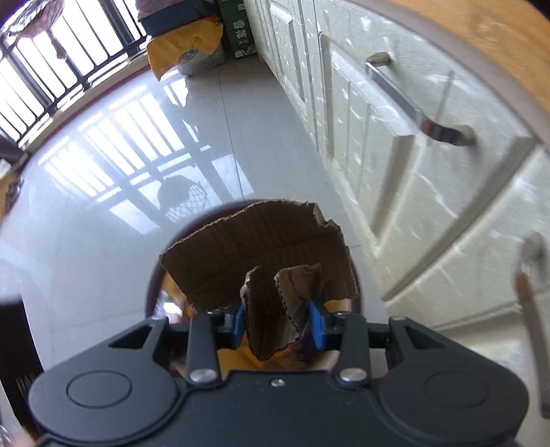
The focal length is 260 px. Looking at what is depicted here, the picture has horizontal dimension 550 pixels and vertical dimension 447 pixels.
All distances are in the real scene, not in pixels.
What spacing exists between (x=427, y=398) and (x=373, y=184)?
285mm

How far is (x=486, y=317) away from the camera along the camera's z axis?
13.0cm

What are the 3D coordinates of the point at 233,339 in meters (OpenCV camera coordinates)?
(-0.018, 0.038, 0.091)

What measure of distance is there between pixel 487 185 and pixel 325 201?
0.487 meters

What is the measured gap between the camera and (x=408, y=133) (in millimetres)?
178

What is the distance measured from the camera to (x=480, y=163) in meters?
0.106

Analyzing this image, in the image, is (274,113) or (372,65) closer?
(372,65)

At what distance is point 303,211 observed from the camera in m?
0.137

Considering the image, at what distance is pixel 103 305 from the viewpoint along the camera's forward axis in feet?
1.914

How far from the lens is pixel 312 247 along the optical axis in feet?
0.479

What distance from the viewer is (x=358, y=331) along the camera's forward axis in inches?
3.15

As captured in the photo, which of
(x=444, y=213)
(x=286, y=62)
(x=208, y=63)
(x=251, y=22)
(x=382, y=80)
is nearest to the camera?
(x=382, y=80)

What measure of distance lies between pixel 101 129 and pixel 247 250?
4.605ft

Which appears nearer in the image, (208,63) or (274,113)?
(274,113)

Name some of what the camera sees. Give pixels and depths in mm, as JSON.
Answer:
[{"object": "torn cardboard scrap", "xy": [261, 254], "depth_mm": 149}]

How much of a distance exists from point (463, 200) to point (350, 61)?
0.608 ft

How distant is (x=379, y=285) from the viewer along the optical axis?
1.305 ft

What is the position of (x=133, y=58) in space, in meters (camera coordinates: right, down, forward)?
(-0.986, -1.199, 1.172)
